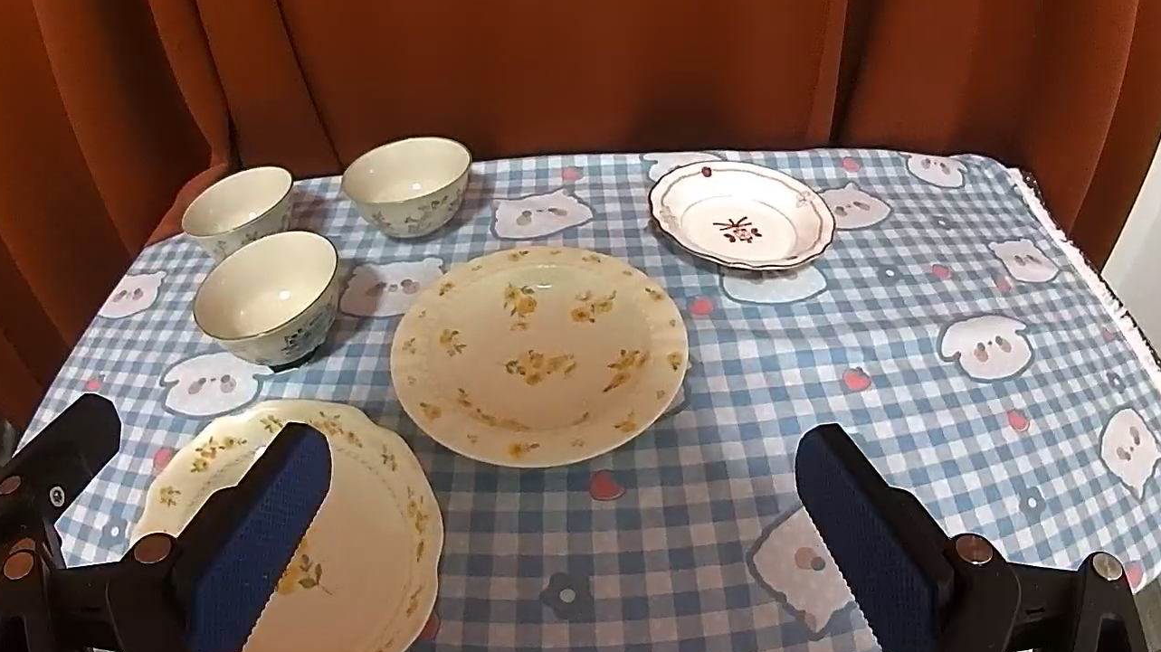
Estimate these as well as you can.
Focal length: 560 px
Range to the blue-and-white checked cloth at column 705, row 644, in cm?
Looks like 24.1 cm.
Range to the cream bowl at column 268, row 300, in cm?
Looks like 41.6 cm.
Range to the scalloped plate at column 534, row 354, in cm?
Looks like 39.9 cm.
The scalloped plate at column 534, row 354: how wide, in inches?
Looks like 7.8 in.
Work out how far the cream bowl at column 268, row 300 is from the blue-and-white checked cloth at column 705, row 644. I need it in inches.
That's roughly 15.9 in.
